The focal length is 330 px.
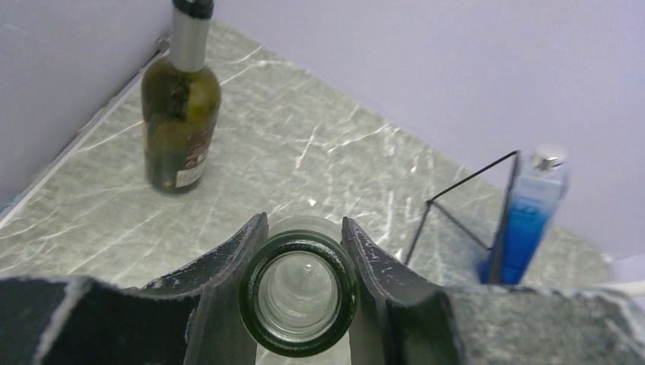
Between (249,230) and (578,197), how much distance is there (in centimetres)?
86.8

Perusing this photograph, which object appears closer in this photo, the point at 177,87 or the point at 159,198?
the point at 177,87

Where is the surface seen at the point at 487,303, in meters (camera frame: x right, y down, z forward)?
(0.017, 0.012, 0.034)

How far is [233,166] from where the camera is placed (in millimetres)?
511

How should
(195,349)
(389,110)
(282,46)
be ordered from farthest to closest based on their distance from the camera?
(389,110) → (282,46) → (195,349)

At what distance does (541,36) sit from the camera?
0.51 metres

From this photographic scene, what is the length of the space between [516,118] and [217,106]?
0.57 m

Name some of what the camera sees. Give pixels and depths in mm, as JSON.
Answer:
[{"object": "blue bottle", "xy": [532, 214], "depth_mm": 468}, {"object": "green bottle", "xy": [181, 114], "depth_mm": 307}]

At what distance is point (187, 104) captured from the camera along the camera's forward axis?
0.996 feet

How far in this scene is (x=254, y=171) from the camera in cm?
52.3

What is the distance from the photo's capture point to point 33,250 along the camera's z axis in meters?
0.36

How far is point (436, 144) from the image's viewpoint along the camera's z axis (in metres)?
0.73

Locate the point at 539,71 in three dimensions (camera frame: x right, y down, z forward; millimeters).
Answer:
(368, -191, 548)

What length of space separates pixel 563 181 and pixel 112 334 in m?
0.52

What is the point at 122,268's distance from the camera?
392 mm

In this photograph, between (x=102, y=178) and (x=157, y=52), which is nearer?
(x=102, y=178)

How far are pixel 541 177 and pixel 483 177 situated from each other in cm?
35.0

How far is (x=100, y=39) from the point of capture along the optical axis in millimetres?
413
